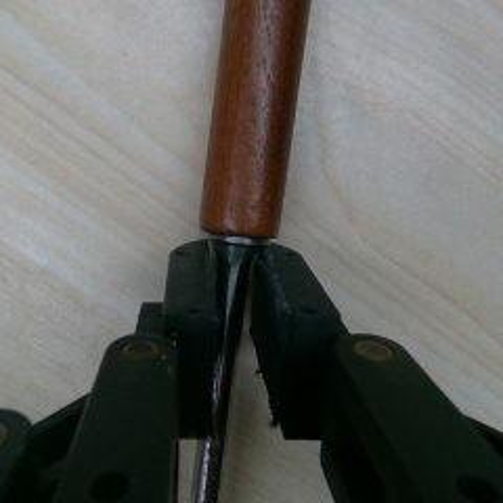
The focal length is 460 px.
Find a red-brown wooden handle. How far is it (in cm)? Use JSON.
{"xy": [265, 24], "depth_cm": 8.0}
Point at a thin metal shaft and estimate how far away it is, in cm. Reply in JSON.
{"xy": [233, 250], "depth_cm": 8.9}
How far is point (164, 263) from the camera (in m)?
0.12
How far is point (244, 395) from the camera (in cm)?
10.9
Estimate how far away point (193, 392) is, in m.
0.08
